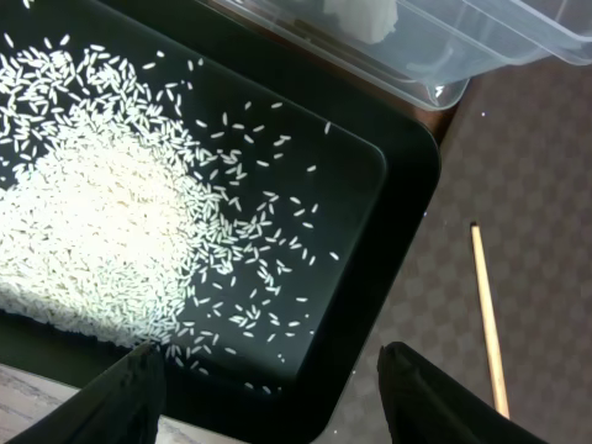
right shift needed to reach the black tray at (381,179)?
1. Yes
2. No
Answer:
1.
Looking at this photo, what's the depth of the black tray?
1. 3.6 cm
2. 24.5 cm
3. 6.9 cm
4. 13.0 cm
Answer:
2.
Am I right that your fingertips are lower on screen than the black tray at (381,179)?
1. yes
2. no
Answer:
1.
